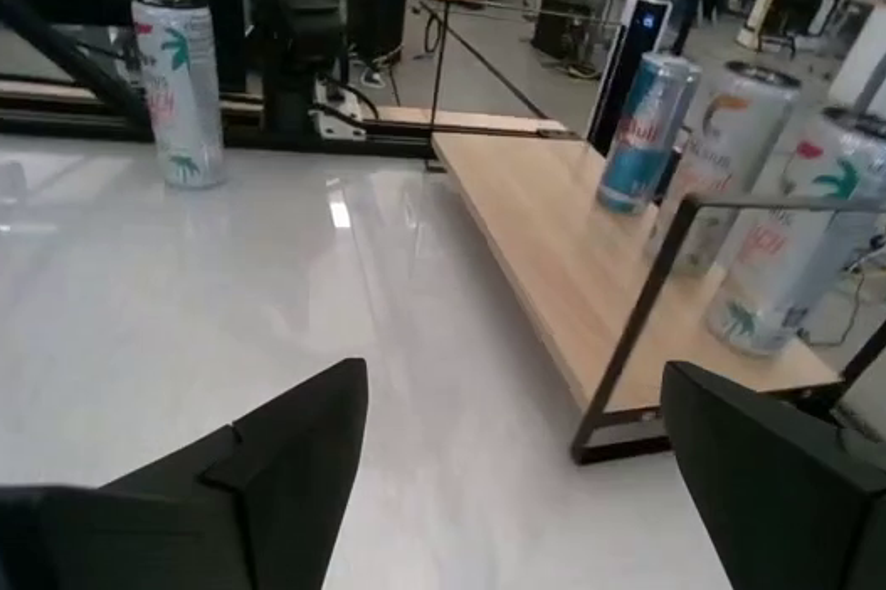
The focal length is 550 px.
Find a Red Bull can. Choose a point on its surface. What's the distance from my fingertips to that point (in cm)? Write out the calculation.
Where the fingertips would meet: at (518, 383), depth ≈ 10.9 cm
Red Bull can: at (668, 76), depth ≈ 45.2 cm
Forward = object depth - fingertip depth = 45.2 - 10.9 = 34.3 cm
Right of the fingertips ≈ 15.8 cm
Down from the fingertips ≈ -19.7 cm
Straight-line distance = √(forward² + right² + down²) = √(34.3² + 15.8² + (-19.7)²) = 42.6 cm
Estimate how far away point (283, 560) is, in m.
0.07
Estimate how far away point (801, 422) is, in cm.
7.7
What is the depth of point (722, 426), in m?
0.09
